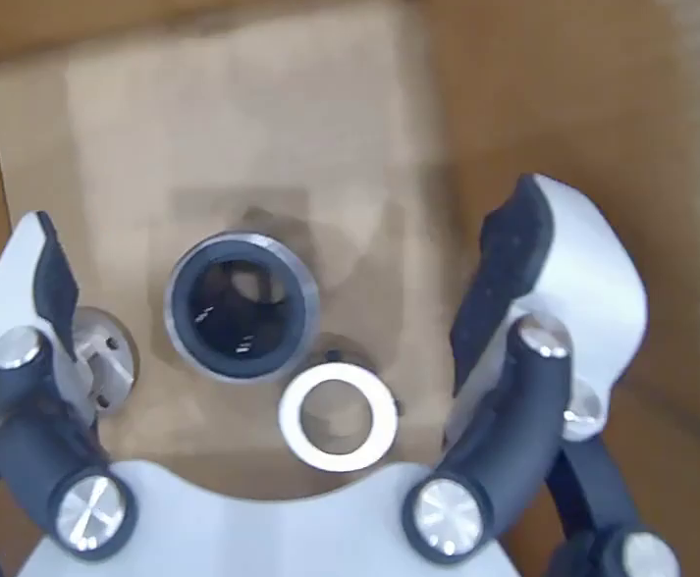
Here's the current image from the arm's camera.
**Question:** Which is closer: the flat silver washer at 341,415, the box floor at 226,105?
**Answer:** the box floor

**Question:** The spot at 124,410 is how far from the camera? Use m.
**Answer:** around 0.235 m

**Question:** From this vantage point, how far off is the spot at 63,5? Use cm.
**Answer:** around 15.4 cm

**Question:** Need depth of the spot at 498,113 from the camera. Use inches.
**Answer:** around 5.9 in

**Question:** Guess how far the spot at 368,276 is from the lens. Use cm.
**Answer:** around 22.2 cm

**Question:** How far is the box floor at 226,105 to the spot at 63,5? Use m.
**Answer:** around 0.078 m

